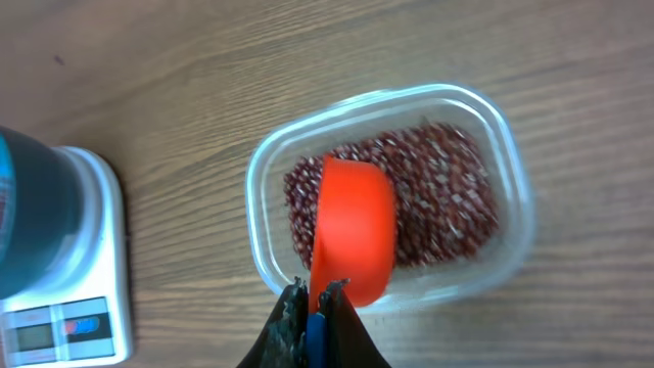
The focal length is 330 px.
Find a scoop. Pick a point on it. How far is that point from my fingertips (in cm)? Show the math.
Where the fingertips would meet: pixel (323, 304), depth ~ 9.5 cm
Scoop: pixel (355, 224), depth ~ 11.9 cm
Ahead = object depth - fingertip depth = 11.9 - 9.5 = 2.4 cm
Right of the fingertips ~ 1.1 cm
Down from the fingertips ~ -2.0 cm
Straight-line distance = sqrt(ahead**2 + right**2 + down**2) = sqrt(2.4**2 + 1.1**2 + (-2.0)**2) = 3.3 cm
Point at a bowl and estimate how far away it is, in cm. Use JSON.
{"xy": [382, 110], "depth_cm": 20.1}
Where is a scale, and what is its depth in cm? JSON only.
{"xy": [66, 320], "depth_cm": 32.0}
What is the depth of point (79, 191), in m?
0.306
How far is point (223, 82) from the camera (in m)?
0.324
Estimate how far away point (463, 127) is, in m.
0.206
